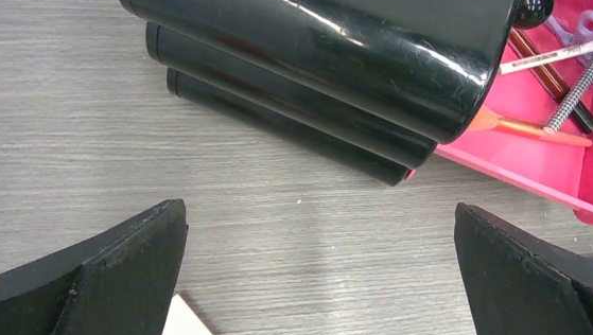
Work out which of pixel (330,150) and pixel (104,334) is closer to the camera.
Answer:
pixel (104,334)
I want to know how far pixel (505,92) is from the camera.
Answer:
33.1 cm
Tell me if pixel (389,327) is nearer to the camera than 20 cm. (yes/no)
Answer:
no
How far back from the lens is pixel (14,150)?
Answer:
37.4 cm
